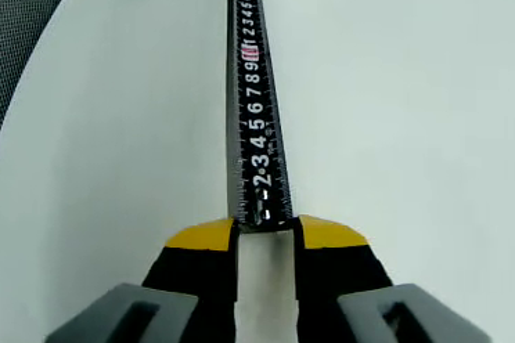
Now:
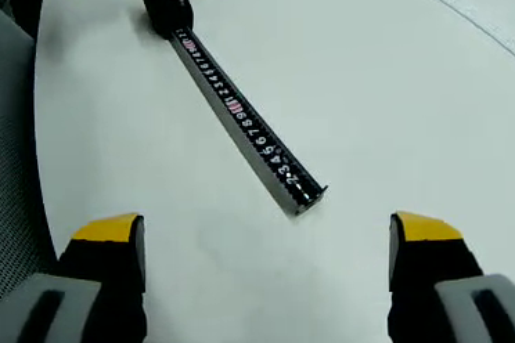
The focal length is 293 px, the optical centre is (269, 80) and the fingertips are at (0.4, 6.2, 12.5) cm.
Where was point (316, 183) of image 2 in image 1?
[288, 205]
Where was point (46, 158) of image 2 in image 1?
[46, 42]
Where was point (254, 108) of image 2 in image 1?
[271, 63]
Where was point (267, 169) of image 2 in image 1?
[238, 150]
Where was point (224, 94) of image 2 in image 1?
[248, 35]
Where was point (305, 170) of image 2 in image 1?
[286, 176]
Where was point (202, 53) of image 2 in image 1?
out of view
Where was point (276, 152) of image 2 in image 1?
[264, 132]
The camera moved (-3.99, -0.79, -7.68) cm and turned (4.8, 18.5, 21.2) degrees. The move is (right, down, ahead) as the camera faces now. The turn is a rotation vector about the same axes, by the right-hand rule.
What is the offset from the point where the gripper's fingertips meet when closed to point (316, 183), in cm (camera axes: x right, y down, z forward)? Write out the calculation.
Same point in image 1: (288, 205)
Lens distortion: small
With the camera's turn undone = (288, 205) rotated by (-4.8, -18.5, -21.2) degrees = (244, 237)
Parallax in x = 244 - 316 = -72 px
Pixels from centre = 244 - 269 = -25 px
Depth = (focal length * move right - pixels from centre * move ahead) / parallax = (293 * (-3.99) - (-25) * (-7.68)) / (-72) = (-1169.07 - 192) / (-72) = -1361.07 / (-72) = 18.9 cm
Right of the camera ≈ 3.2 cm
Down from the camera ≈ 7.1 cm
From the fingertips = (right, down, depth) - fingertips = (3.2, 7.1, 18.9) - (0.4, 6.2, 12.5) = (2.8, 0.9, 6.4) cm
Would the fingertips close on that exact spot? no
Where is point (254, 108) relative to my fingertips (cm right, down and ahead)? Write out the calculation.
Same point in image 1: (271, 63)
Lens distortion: small
With the camera's turn undone = (271, 63) rotated by (-4.8, -18.5, -21.2) degrees = (173, 106)
Parallax in x = 173 - 254 = -81 px
Pixels from centre = 173 - 269 = -96 px
Depth = (focal length * move right - pixels from centre * move ahead) / parallax = (293 * (-3.99) - (-96) * (-7.68)) / (-81) = (-1169.07 - 737.28) / (-81) = -1906.35 / (-81) = 23.5 cm
Right of the camera = (x - centre x) * depth / focal length = (254 - 269) * 23.5 / 293 = -1.2 cm
Down from the camera = (y - centre y) * depth / focal length = (108 - 80) * 23.5 / 293 = 2.2 cm
From the fingertips = (right, down, depth) - fingertips = (-1.2, 2.2, 23.5) - (0.4, 6.2, 12.5) = (-1.6, -4.0, 11.0) cm
Would the fingertips close on that exact spot? no
